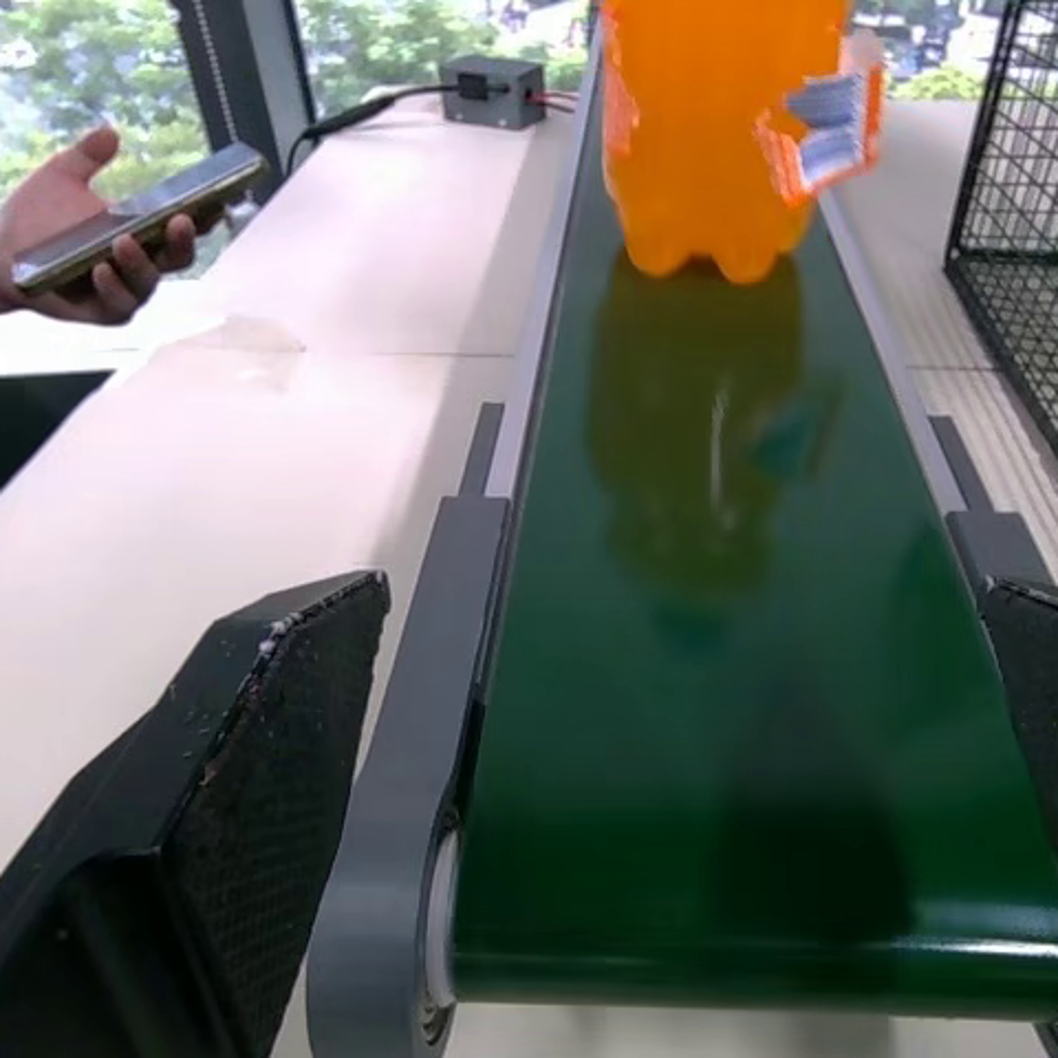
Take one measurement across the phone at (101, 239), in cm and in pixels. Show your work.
True size ≈ 16.7 cm
Edges: (14, 286), (262, 156)
Size in the image = √((262 - 14)² + (286 - 156)²) = 280 px
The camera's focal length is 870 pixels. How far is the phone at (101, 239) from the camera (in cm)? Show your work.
Depth = focal length · true size / size in the image = 870 · 16.7 / 280 = 51.9 cm
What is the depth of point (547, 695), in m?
0.14
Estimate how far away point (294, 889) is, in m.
0.07
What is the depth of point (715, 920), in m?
0.11
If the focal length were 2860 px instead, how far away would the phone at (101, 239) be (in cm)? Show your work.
Depth = focal length · true size / size in the image = 2860 · 16.7 / 280 = 170.6 cm
